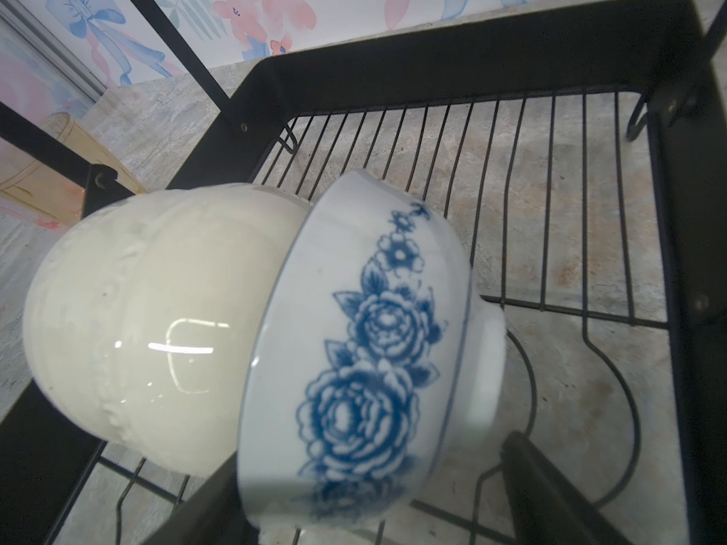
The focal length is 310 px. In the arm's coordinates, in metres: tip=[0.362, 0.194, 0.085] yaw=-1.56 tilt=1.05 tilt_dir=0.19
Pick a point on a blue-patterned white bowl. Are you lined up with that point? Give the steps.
Blue-patterned white bowl: pixel (378, 365)
Spot straight below the gripper: (382, 448)
Error right in the picture ≈ 0.010 m
Error up in the picture ≈ 0.012 m
Picture right, in the arm's axes = (cos(yaw), sin(yaw)) = (cos(-1.56), sin(-1.56)) = (0.011, -1.000)
Picture up, in the arm's axes = (-sin(yaw), cos(yaw)) = (1.000, 0.011)
Move = error right · picture right + error up · picture up = 0.010 · (0.011, -1.000) + 0.012 · (1.000, 0.011) = (0.012, -0.010) m
Target = tip + move = (0.362, 0.194) + (0.012, -0.010) = (0.374, 0.184) m
Distance to move = √(0.012² + (-0.010)²) = 0.016 m
Lined up (within 0.02 m)? 0.016 < 0.02, so yes
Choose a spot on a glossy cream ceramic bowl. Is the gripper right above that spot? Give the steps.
Glossy cream ceramic bowl: pixel (150, 291)
Spot straight below the gripper: (382, 448)
Error right in the picture ≈ -0.054 m
Error up in the picture ≈ 0.035 m
Picture right, in the arm's axes = (cos(yaw), sin(yaw)) = (cos(-1.56), sin(-1.56)) = (0.011, -1.000)
Picture up, in the arm's axes = (-sin(yaw), cos(yaw)) = (1.000, 0.011)
Move = error right · picture right + error up · picture up = -0.054 · (0.011, -1.000) + 0.035 · (1.000, 0.011) = (0.034, 0.054) m
Target = tip + move = (0.362, 0.194) + (0.034, 0.054) = (0.396, 0.248) m
Distance to move = √(0.034² + 0.054²) = 0.064 m
Lined up (within 0.02 m)? 0.064 ≥ 0.02, so no
